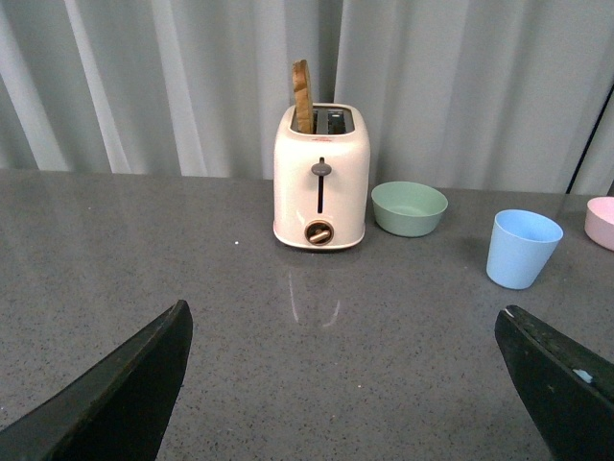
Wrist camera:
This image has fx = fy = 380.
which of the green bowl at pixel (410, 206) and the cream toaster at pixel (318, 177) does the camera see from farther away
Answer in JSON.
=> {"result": "green bowl"}
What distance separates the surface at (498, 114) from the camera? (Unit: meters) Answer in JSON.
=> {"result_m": 0.674}
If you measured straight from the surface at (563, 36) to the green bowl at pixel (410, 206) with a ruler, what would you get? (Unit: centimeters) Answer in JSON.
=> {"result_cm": 35.3}
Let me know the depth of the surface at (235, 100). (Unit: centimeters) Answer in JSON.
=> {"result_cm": 72.1}
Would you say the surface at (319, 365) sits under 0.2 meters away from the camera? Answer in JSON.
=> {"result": false}
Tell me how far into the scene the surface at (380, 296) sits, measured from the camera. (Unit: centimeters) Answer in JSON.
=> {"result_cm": 47.9}
